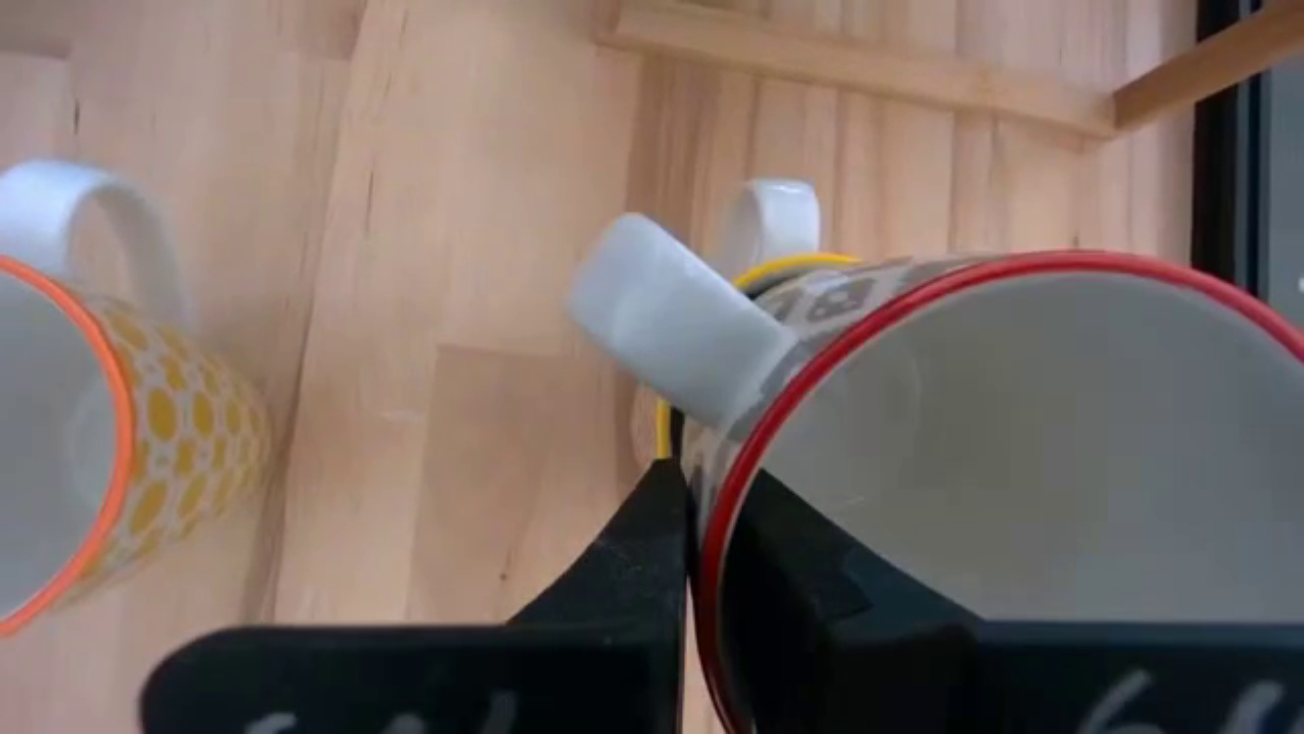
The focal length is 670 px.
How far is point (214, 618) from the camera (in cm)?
22.4
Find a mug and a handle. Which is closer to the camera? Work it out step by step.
Mug: at (133, 418), depth ≈ 13.4 cm
Handle: at (659, 308), depth ≈ 8.0 cm
Compare the depths: 8.0 < 13.4
Answer: handle
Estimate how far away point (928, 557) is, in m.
0.129
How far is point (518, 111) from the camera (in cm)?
25.9
